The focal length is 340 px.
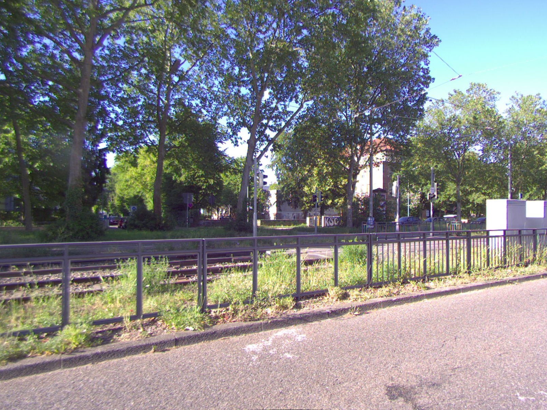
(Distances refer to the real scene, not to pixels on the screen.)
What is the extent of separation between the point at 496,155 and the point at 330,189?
23.7m

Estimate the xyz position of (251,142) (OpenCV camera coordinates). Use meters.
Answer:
(-1.46, -4.02, 22.81)

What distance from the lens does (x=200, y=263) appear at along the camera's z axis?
9.85 meters

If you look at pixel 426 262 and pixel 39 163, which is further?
pixel 39 163

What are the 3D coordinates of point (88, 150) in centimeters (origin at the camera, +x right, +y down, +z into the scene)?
(-2281, -646, 4303)

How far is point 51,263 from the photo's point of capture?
9.56 metres

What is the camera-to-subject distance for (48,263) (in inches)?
366

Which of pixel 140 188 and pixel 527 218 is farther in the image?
pixel 140 188

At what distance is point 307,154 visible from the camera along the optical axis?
2804 cm

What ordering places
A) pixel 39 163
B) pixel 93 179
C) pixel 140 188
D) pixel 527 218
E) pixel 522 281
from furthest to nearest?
1. pixel 140 188
2. pixel 93 179
3. pixel 39 163
4. pixel 527 218
5. pixel 522 281

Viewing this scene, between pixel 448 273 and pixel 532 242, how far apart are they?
12.4 ft

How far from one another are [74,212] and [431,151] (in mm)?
36730

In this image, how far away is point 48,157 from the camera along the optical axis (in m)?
29.5

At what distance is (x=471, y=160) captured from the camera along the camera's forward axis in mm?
44990

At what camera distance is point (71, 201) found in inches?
708

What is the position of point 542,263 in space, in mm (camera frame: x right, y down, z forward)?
(6546, 1375, 7838)

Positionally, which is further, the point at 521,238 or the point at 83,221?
the point at 83,221

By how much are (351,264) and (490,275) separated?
9.43 ft

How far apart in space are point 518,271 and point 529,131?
5266 cm

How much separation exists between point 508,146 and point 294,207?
40.7 m

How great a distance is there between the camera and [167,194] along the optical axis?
151 ft

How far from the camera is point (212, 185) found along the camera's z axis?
144ft

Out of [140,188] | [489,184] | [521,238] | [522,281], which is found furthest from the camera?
[140,188]
